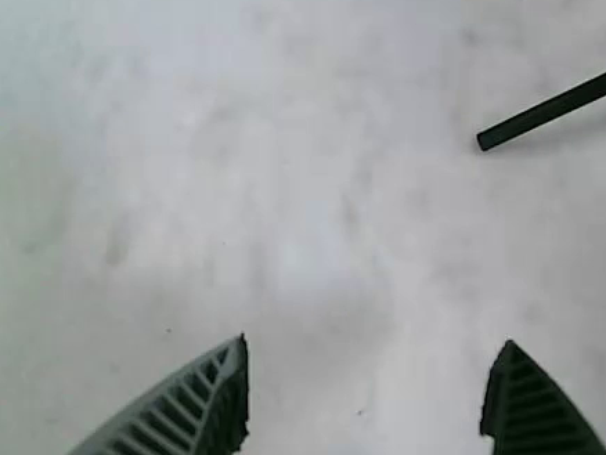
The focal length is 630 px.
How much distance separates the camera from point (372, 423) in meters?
0.145

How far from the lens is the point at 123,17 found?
0.560ft

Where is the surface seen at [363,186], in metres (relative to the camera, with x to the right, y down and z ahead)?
(0.015, -0.010, 0.156)

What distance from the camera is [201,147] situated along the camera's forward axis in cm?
16.2

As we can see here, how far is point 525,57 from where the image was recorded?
0.515 feet

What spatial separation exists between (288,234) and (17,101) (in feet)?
0.275

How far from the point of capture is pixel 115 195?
0.162 metres

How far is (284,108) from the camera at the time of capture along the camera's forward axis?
0.529 ft

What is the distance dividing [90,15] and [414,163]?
0.097m

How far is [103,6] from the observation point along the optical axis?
0.172 m

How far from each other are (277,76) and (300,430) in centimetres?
8.8

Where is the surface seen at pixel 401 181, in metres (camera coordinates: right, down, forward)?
(0.024, -0.011, 0.155)

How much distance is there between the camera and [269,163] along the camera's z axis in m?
0.159

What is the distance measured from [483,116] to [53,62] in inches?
4.50

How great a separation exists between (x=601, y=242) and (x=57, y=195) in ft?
0.439

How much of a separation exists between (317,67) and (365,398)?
8.3 cm

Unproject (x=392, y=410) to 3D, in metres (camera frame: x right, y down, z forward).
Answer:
(0.020, 0.042, 0.145)

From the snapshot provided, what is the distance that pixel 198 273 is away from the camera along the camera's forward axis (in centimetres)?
15.6
